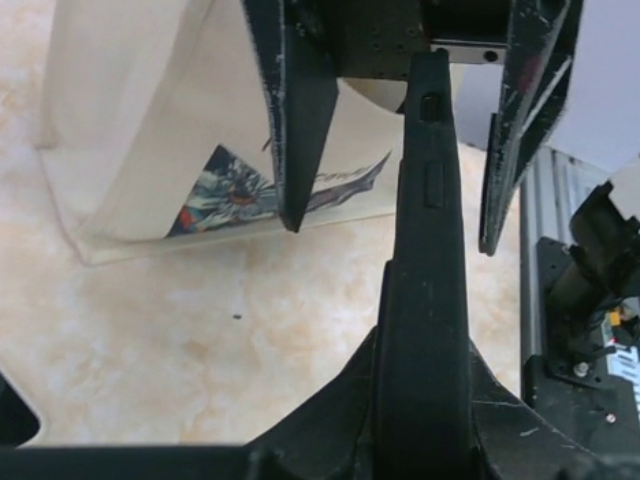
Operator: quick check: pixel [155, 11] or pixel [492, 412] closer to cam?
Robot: Pixel [492, 412].
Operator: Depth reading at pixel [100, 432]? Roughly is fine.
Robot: 16 inches.
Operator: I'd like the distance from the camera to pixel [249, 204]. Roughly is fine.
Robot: 18 inches.
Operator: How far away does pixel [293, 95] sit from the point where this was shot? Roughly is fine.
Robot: 8 inches.
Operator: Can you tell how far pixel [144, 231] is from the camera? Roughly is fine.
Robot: 19 inches.
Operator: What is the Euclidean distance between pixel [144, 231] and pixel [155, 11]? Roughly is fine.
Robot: 7 inches.
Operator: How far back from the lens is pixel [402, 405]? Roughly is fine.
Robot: 3 inches.
